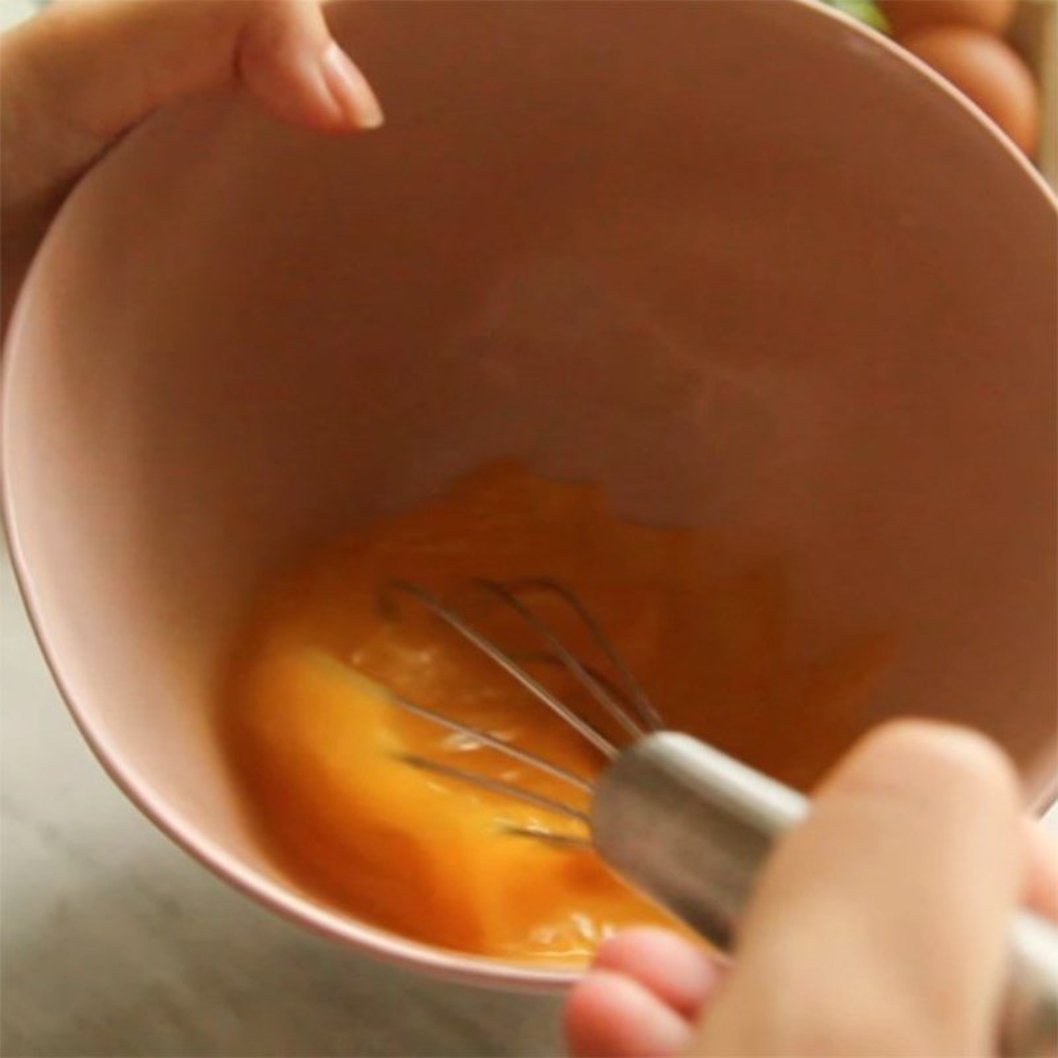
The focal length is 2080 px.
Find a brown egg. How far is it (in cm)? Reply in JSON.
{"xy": [984, 76], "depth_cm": 62.6}
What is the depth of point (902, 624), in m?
0.49
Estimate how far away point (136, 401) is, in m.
0.47
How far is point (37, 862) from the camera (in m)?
0.50
